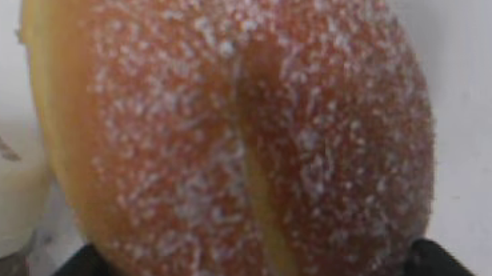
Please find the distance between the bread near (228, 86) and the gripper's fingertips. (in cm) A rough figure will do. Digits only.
4
